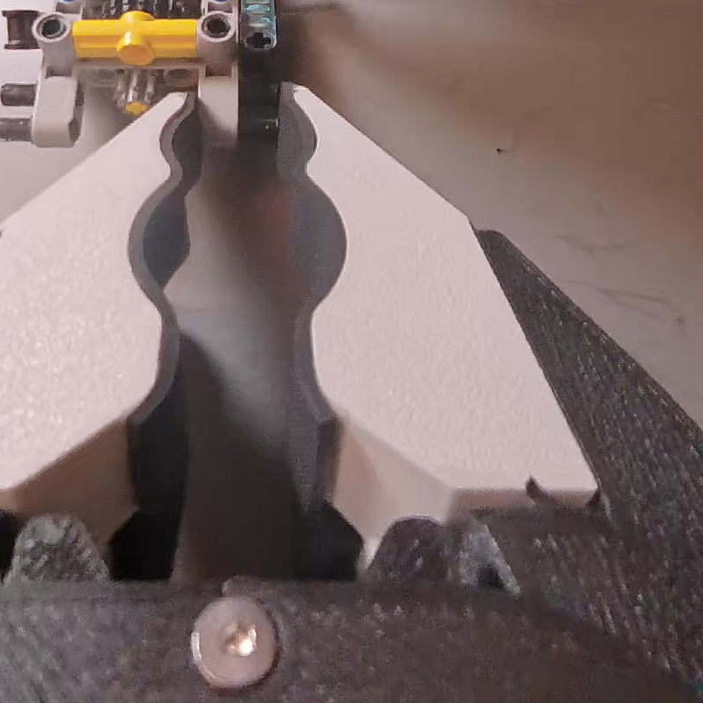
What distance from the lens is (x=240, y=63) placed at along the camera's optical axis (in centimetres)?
13.3

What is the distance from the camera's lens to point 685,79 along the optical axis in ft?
0.49

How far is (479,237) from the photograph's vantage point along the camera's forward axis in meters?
0.10

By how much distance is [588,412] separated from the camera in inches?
3.16

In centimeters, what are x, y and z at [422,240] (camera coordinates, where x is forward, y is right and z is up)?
(9.6, 0.9, 1.6)

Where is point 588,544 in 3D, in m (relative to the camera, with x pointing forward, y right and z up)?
(0.071, 0.019, -0.015)

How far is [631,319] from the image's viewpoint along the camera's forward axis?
0.484ft

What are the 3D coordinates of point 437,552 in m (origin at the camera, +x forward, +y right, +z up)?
(0.067, 0.006, -0.015)

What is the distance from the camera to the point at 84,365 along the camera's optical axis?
0.07 metres

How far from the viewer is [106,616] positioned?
0.06 meters

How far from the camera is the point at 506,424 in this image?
0.256 ft

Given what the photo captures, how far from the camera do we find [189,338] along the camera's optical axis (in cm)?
14.7
